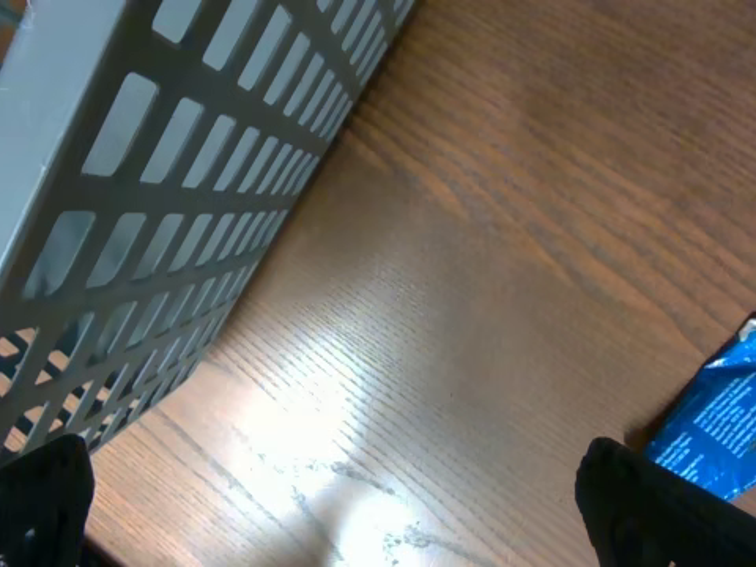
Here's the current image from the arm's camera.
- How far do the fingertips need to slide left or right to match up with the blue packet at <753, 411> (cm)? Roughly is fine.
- Around 23 centimetres to the right.
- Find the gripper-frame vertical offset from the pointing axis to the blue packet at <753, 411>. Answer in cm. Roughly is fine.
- It's 11 centimetres down.
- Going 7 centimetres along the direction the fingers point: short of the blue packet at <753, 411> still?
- yes
